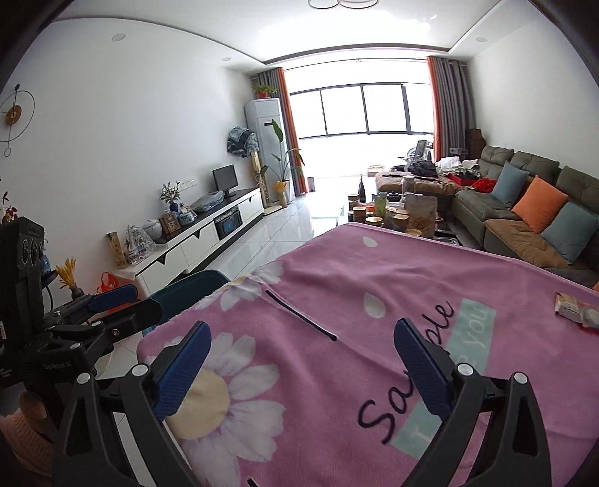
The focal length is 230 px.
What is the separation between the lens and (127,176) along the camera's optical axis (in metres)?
1.42

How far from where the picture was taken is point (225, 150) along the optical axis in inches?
106.19

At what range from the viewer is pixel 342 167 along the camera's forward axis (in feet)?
15.24

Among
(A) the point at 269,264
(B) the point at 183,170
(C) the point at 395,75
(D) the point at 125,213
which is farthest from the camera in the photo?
(C) the point at 395,75

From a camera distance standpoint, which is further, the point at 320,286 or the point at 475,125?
the point at 475,125

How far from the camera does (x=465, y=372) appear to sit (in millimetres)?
59

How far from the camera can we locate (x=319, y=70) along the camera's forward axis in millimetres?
3039

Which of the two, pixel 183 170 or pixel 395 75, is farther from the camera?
pixel 395 75

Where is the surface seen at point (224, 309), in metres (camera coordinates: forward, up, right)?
(0.277, -0.063, -0.099)

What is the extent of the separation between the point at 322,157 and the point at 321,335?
5.05 metres

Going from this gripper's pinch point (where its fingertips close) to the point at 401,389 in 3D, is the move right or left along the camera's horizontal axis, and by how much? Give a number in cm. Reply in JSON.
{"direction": "right", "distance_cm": 8.2}

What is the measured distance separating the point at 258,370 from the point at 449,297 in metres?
0.23

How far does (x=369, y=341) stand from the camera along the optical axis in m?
0.21

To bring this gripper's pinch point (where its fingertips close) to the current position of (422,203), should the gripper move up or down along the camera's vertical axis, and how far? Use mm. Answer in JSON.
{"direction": "up", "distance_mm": 303}

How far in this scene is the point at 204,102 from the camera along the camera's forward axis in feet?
7.08

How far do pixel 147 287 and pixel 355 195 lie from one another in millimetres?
1570

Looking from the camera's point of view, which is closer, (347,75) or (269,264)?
(269,264)

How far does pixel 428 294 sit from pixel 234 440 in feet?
0.85

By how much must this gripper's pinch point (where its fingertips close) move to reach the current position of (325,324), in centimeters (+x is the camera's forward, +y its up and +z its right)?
(11.1, -3.4, 2.4)

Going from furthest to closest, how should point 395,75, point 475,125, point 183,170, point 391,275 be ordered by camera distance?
point 395,75, point 475,125, point 183,170, point 391,275

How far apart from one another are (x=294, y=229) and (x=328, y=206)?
2.837 feet

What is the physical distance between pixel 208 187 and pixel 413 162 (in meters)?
2.72

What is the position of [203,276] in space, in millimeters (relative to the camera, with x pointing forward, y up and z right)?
(479, -38, -220)

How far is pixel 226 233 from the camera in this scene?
2262 mm

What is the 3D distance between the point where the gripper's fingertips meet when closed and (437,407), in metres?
0.09

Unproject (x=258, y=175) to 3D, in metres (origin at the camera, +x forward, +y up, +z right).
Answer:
(3.124, 1.207, -0.627)

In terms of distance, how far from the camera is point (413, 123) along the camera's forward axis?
149.09 inches
